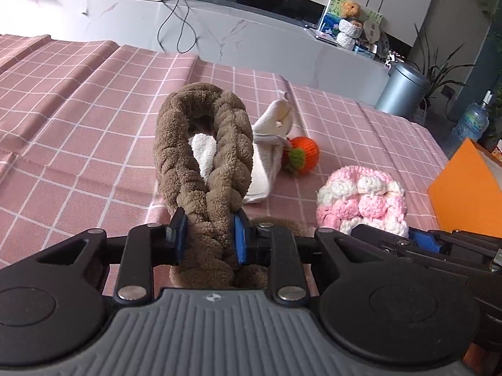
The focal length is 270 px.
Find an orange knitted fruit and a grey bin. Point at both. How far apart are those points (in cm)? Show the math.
Orange knitted fruit: pixel (299, 158), depth ≈ 28.2 cm
Grey bin: pixel (407, 86), depth ≈ 120.1 cm
Gap across the image ≈ 104.7 cm
Depth gap = 120.1 - 28.2 = 91.9 cm
Distance = √(gap across the image² + depth gap²) = √(104.7² + 91.9²) = 139.3 cm
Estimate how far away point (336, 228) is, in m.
0.171
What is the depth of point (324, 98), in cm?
49.1
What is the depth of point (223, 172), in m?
0.147
